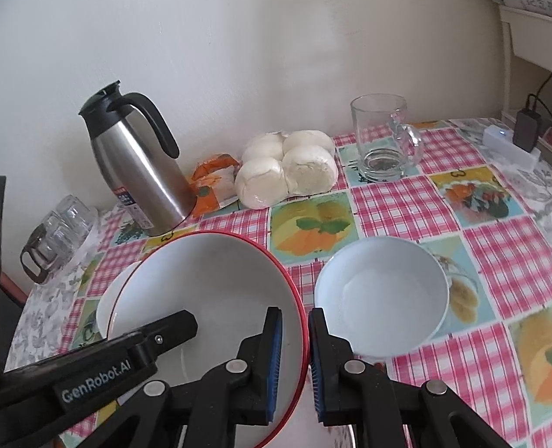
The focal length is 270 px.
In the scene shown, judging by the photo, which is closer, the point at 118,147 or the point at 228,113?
the point at 118,147

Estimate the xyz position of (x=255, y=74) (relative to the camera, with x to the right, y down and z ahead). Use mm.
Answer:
(-43, -296, 468)

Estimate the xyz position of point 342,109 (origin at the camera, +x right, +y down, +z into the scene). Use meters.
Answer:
(0.135, -0.242, 0.512)

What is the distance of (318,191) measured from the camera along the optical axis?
390 mm

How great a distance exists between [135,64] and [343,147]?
0.467 m

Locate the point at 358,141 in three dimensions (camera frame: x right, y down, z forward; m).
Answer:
(0.119, -0.123, 0.363)

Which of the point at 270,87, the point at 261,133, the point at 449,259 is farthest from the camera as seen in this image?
the point at 261,133

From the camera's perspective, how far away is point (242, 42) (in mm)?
422

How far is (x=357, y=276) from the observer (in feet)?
0.796

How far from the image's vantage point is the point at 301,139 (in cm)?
38.7

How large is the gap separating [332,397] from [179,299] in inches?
4.42

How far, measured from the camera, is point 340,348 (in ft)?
0.282

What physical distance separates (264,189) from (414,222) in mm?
209

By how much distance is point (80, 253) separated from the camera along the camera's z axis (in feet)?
1.697

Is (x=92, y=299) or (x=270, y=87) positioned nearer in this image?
(x=92, y=299)

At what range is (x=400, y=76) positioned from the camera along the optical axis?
449mm

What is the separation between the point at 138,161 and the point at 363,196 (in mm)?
349

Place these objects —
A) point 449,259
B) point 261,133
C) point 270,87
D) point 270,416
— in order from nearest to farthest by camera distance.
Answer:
point 270,416
point 449,259
point 270,87
point 261,133

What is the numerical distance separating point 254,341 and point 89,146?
2.273ft

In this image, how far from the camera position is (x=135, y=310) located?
13.0cm

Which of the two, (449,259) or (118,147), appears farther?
(118,147)

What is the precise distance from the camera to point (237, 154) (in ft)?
1.922

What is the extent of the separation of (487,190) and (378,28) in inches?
14.13
